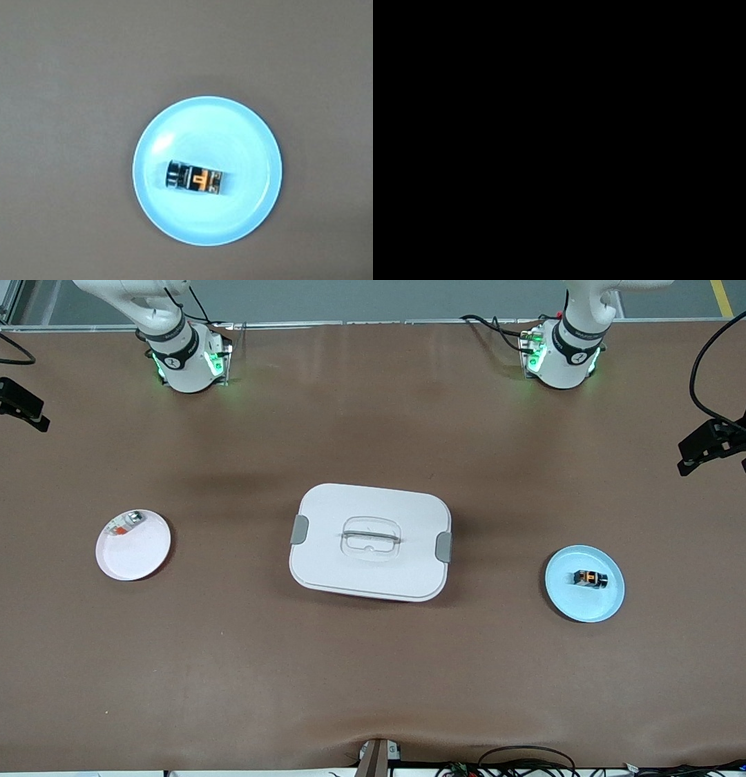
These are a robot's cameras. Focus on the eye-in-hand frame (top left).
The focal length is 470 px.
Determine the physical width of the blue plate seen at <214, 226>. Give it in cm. 18.9
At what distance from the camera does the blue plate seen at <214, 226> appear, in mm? 608
